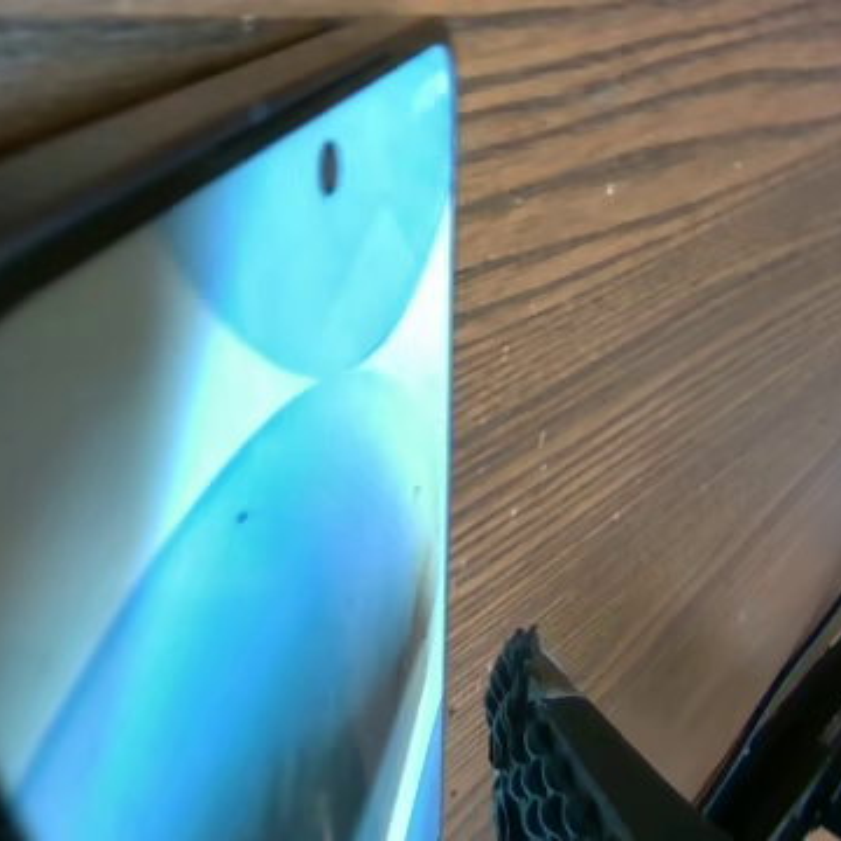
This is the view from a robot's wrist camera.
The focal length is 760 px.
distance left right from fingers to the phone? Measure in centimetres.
1.5 to the left
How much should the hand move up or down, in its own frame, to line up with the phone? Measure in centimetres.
4.0 up
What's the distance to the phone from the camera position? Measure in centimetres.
6.5
